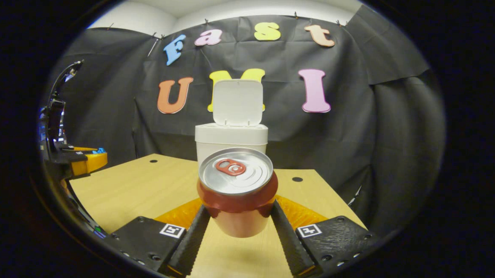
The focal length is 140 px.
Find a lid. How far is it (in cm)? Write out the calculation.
Location: (237, 102)
Edge pixels: (212, 102), (262, 102)
Apparent size = 262 − 212 = 50 px
Real size ≈ 18.6 cm
Depth = focal length × real size ÷ apparent size = 140 × 18.6 ÷ 50 = 52.1 cm
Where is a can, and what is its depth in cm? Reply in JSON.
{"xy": [237, 182], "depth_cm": 9.3}
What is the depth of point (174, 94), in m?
0.834
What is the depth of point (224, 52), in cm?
75.3
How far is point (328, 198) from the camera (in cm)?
37.9
